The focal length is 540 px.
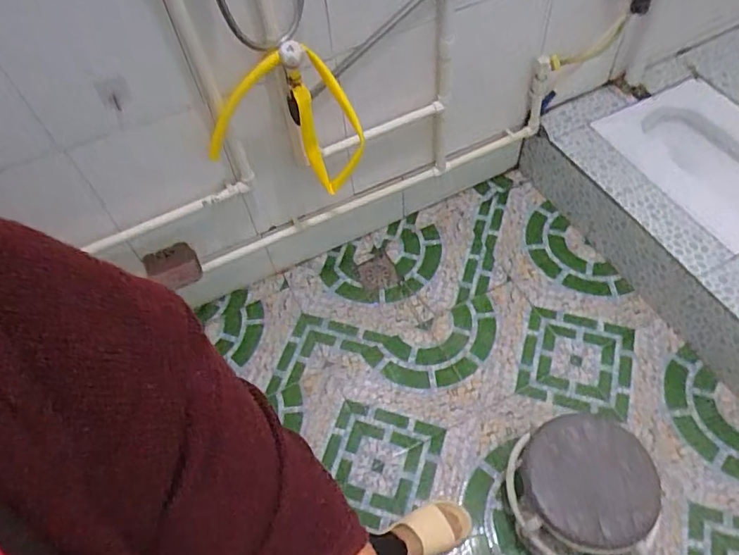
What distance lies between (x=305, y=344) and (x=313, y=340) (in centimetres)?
2.7

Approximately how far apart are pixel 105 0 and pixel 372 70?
564mm

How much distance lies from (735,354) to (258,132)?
1245 mm

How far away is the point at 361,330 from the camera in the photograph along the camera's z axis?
1534mm

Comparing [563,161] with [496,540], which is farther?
[563,161]

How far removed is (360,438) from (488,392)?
1.153 ft

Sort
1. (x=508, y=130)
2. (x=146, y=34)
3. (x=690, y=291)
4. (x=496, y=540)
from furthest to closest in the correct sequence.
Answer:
1. (x=508, y=130)
2. (x=690, y=291)
3. (x=496, y=540)
4. (x=146, y=34)

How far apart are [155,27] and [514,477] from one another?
1246 mm

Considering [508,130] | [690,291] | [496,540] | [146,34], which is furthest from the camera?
[508,130]

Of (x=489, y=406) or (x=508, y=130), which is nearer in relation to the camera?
(x=489, y=406)

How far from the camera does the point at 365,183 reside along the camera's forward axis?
1621 mm

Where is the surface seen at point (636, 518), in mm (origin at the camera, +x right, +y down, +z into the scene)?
(517, 465, 1048)

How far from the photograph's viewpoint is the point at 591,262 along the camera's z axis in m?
1.588

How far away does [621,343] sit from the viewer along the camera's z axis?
57.44 inches

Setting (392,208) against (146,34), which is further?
(392,208)

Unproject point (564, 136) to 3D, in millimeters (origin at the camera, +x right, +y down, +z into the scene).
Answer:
(548, -395, 1523)

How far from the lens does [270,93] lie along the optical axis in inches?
43.23

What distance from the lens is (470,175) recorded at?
5.376 feet

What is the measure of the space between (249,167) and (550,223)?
0.919 meters

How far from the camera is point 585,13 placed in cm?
135.3

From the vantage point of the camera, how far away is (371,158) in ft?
5.029

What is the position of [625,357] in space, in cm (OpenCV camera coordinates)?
(68.0, 21.2, 143.9)

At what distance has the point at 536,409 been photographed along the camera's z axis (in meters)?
1.371
